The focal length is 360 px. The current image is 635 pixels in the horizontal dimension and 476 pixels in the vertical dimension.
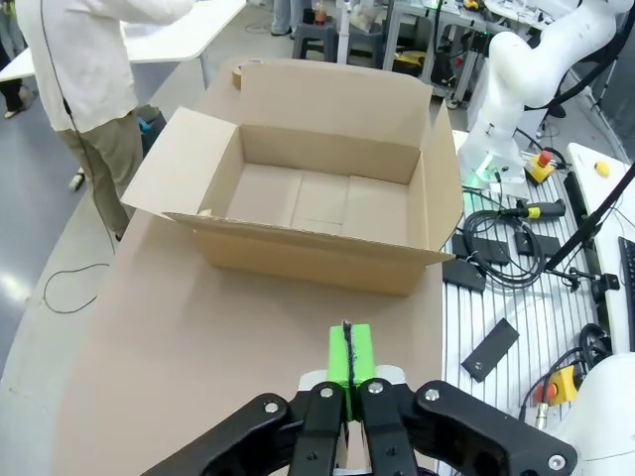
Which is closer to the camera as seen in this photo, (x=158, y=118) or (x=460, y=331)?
(x=460, y=331)

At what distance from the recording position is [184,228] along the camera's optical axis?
641 millimetres

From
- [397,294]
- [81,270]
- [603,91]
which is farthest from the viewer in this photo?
[603,91]

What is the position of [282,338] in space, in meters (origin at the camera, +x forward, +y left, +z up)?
(0.541, 0.051, -0.148)

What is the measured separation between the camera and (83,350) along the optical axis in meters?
0.500

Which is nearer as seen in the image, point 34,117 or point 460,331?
point 460,331

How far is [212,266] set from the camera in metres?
0.602

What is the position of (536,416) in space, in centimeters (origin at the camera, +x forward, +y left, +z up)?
(54.9, -43.0, -33.9)

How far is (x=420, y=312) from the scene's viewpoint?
0.573 m

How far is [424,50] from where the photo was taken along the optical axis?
8.134ft

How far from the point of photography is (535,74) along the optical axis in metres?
0.616

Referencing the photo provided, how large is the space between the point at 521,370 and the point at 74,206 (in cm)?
217.9

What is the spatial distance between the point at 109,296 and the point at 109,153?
26.59 inches

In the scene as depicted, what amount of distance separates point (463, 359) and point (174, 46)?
4.252ft

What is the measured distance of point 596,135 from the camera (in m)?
2.446

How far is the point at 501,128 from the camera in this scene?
802 mm

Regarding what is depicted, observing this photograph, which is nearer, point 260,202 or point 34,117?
point 260,202

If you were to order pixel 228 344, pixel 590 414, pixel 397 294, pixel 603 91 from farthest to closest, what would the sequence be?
1. pixel 603 91
2. pixel 397 294
3. pixel 228 344
4. pixel 590 414

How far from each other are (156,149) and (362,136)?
366mm

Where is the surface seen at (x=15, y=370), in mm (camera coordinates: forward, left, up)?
(1210, 1439, -614)

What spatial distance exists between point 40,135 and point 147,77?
970mm

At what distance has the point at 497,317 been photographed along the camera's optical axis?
2.386ft

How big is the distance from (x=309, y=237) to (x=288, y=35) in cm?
303.2
